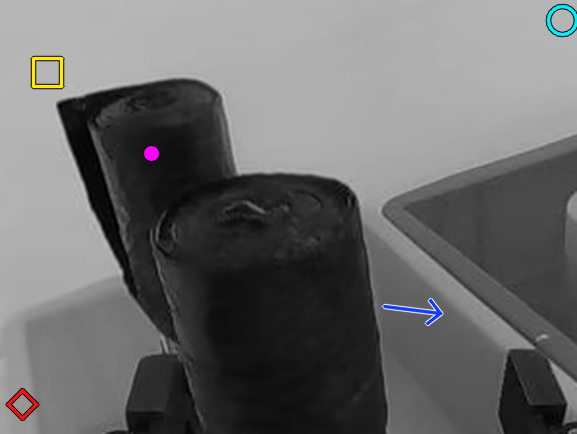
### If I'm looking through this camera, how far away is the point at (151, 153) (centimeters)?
24.9 cm.

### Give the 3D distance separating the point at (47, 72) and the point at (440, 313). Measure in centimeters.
24.1 cm.

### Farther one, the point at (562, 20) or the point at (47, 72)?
The point at (562, 20).

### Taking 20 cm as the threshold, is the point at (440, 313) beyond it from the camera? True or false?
True.

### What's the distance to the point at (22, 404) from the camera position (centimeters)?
28.3 cm.

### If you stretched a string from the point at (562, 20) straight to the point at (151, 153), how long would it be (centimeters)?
34.6 cm.

